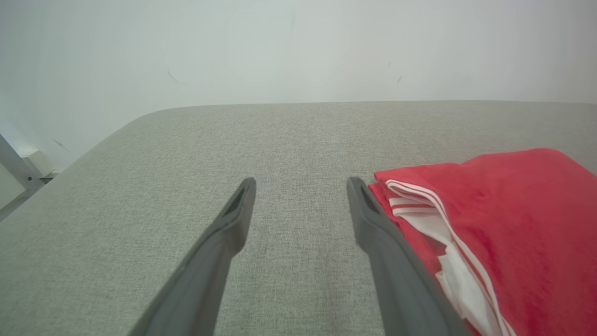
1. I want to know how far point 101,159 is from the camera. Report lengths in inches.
12.1 in
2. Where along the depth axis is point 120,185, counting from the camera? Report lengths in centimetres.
25.2 cm
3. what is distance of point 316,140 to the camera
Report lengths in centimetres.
29.9 cm
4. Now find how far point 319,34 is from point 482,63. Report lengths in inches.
16.7 in
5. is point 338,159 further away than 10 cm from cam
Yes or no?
yes
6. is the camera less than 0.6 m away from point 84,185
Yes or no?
yes
